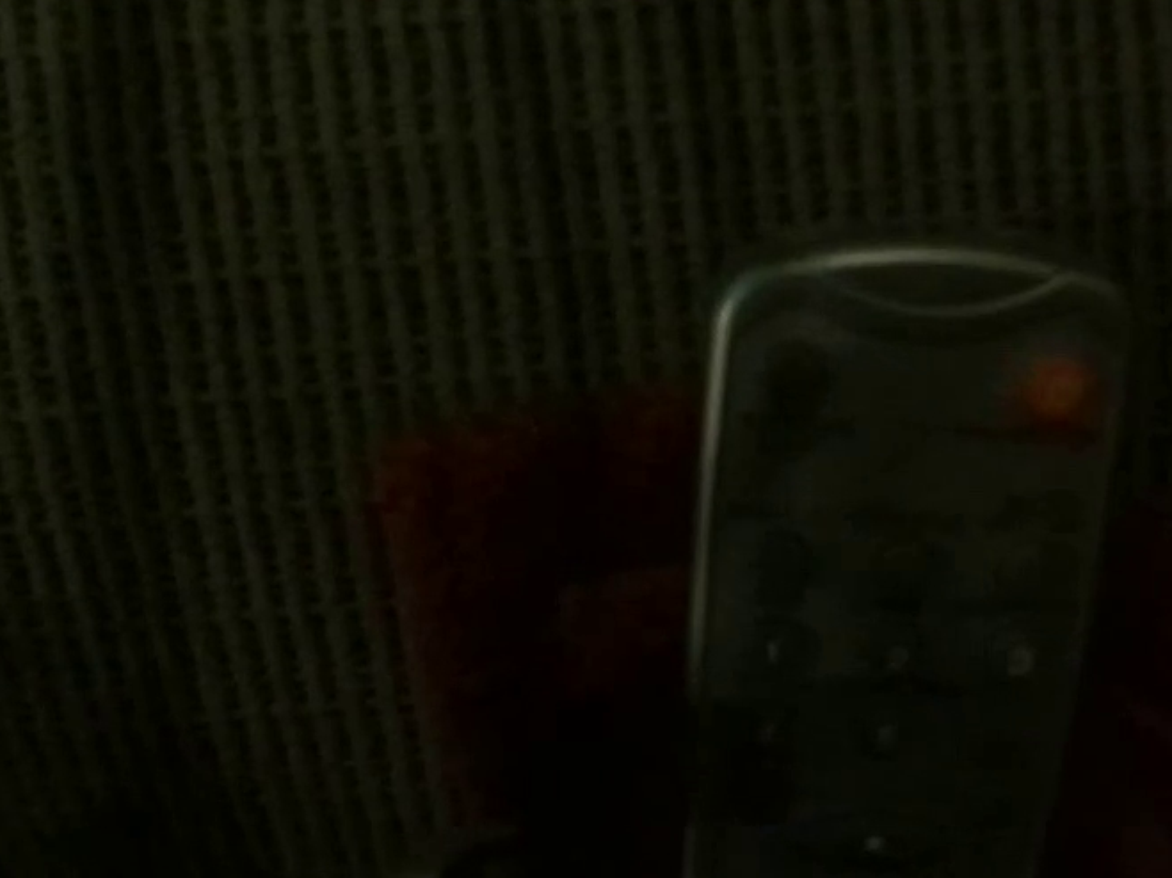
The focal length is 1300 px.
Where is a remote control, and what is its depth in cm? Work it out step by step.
Position in the image: (895, 566)
Edges: (688, 620), (1087, 644)
Size in the image = √((1087 - 688)² + (644 - 620)²) = 400 px
Real size ≈ 4.9 cm
Depth = focal length × real size / size in the image = 1300 × 4.9 / 400 = 15.9 cm
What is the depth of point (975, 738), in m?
0.163
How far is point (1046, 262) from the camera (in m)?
0.142
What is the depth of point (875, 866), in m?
0.170
